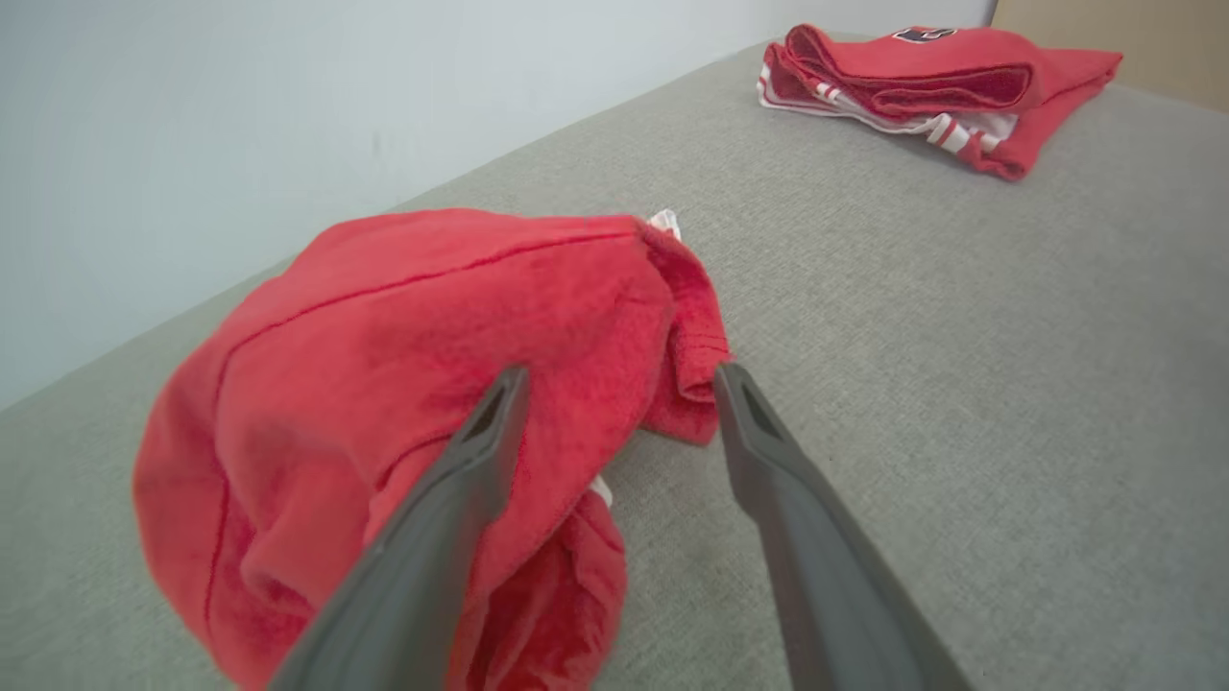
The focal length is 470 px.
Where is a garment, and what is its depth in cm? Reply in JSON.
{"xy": [966, 87], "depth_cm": 23.9}
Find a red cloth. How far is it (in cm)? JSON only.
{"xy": [313, 406], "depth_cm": 9.5}
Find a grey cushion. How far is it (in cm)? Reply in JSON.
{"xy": [979, 318], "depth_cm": 18.6}
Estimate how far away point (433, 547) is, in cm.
6.7
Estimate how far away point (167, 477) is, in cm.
11.0
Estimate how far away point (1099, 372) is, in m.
0.167
